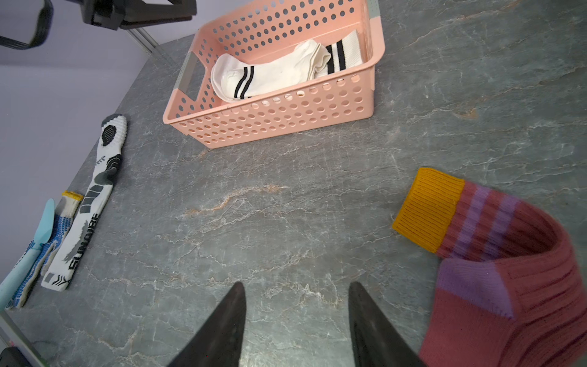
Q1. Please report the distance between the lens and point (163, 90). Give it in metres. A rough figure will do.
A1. about 0.52 metres

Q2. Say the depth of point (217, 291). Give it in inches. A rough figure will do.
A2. about 10 inches

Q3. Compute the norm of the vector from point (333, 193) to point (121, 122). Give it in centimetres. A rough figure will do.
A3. about 55 centimetres

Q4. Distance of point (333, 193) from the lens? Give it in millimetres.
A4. about 247 millimetres

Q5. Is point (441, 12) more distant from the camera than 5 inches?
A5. yes

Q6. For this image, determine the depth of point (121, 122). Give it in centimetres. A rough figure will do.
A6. about 50 centimetres

